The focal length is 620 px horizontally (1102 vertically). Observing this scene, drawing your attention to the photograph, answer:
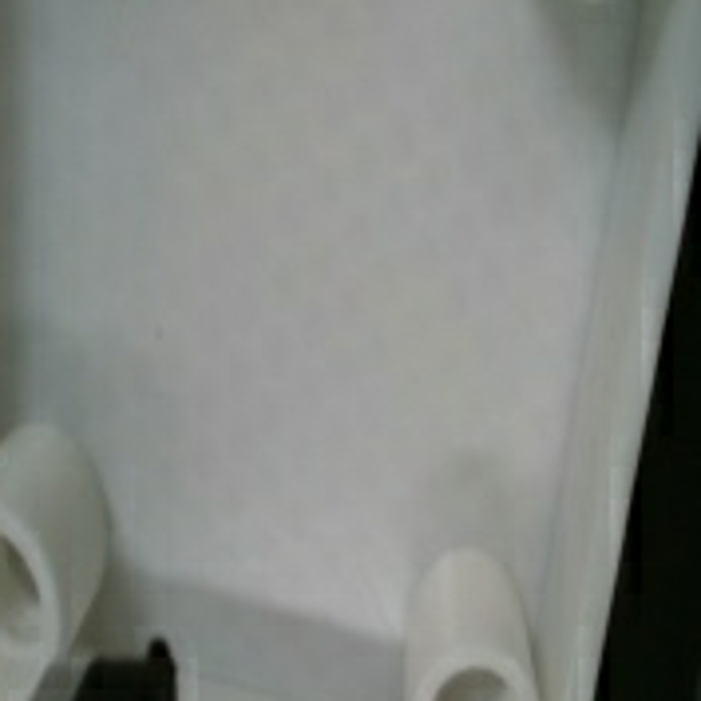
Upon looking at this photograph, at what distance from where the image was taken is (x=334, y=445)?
6.37 inches

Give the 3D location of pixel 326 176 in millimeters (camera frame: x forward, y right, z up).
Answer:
(151, -6, 24)

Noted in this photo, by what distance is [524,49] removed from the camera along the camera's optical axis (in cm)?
14.4

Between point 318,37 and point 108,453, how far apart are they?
0.261ft

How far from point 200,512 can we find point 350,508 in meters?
0.039

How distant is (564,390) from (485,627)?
0.130 feet

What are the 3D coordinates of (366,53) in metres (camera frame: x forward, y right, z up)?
(0.146, 0.004, 0.039)

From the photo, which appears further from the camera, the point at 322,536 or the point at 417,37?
the point at 322,536

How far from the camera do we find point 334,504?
0.539 ft

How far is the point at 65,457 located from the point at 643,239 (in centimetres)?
13.9

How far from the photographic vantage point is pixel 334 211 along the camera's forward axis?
152mm

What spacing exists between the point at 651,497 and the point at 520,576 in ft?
0.122

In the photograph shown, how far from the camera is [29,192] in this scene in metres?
0.155

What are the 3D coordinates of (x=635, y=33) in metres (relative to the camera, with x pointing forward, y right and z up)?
(0.141, 0.066, 0.041)

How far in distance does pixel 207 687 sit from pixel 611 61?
0.447 ft

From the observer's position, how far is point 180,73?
149 mm

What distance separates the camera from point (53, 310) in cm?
15.9

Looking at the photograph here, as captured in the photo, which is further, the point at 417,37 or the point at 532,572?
the point at 532,572

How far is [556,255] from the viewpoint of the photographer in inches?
5.95

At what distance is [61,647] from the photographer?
0.479ft
